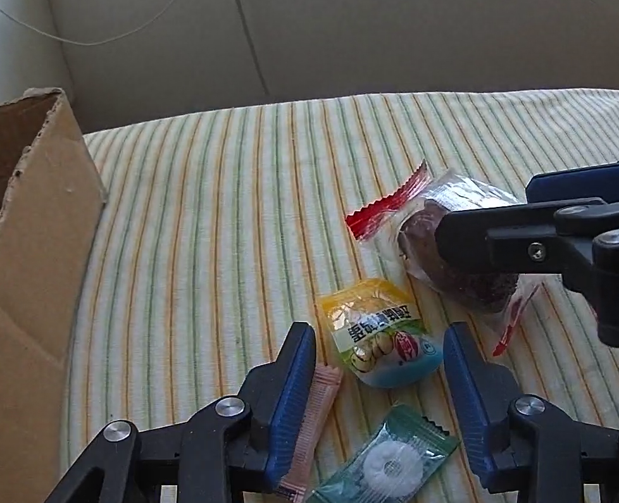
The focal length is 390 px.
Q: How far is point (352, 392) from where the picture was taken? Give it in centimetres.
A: 12.2 cm
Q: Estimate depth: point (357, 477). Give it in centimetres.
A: 10.1 cm
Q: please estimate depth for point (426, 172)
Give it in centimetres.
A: 15.2 cm
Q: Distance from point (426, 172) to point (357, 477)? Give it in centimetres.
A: 11.8 cm
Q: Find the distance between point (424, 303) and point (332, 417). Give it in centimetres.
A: 5.4 cm
